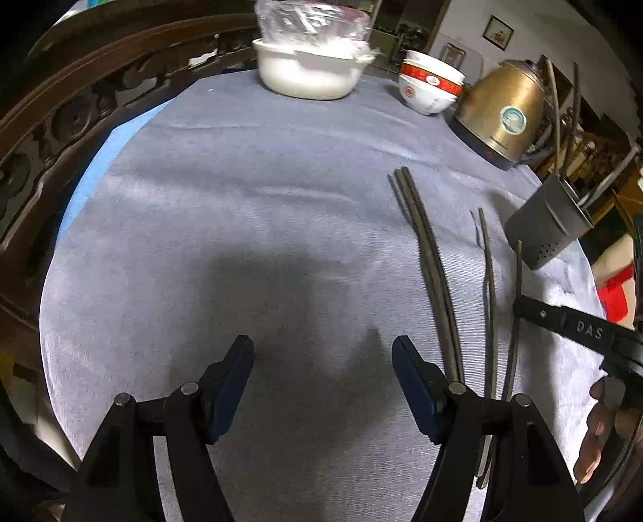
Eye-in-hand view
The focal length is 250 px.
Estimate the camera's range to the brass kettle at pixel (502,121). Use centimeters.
26.3 cm

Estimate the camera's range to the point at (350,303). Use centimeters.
15.0 cm

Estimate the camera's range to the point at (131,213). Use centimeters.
14.7 cm

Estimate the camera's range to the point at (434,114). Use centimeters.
38.1 cm

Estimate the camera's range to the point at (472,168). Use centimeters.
29.2 cm

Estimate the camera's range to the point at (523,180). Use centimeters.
35.8 cm

